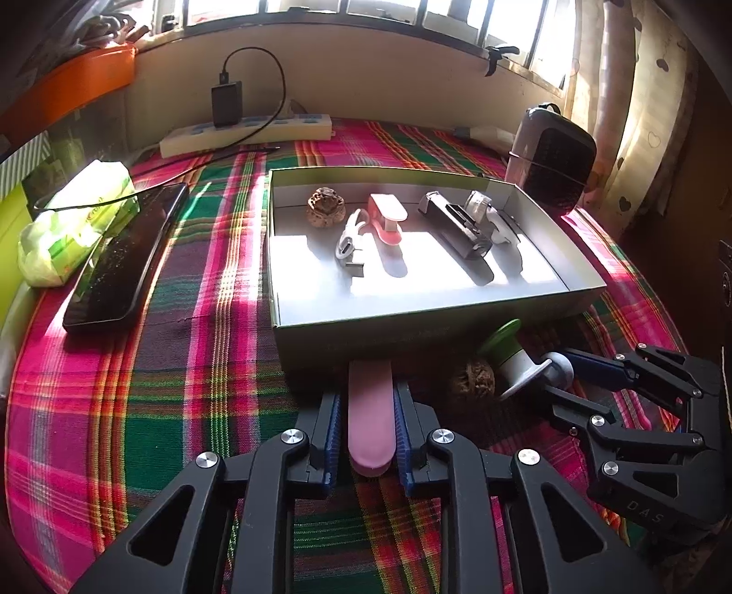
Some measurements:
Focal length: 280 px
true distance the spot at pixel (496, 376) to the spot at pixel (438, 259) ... 10 cm.
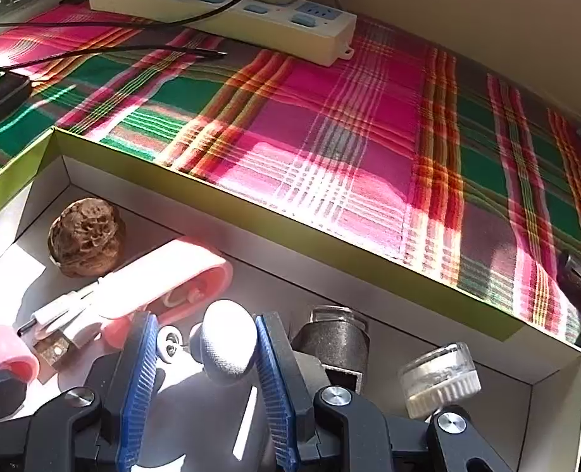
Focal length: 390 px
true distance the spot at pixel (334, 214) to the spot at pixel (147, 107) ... 13 cm.
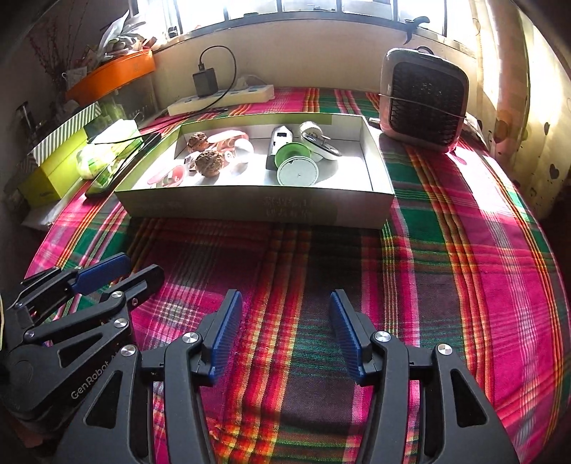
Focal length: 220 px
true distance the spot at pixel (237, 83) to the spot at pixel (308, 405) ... 54 cm.
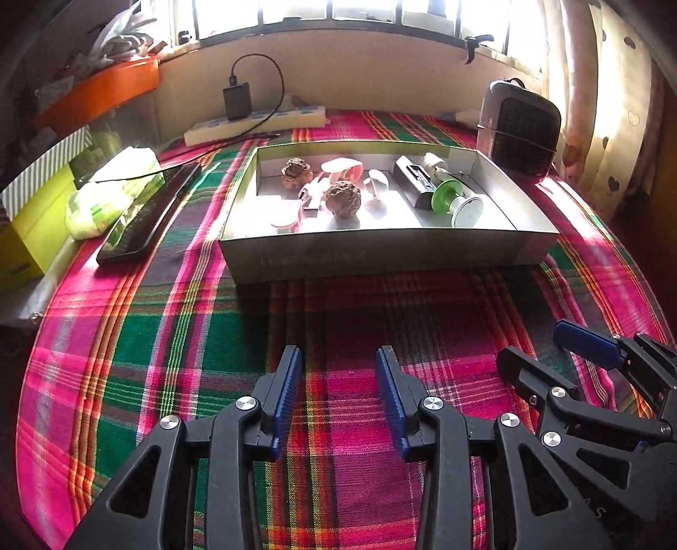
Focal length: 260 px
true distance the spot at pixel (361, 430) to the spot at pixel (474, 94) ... 67 cm.
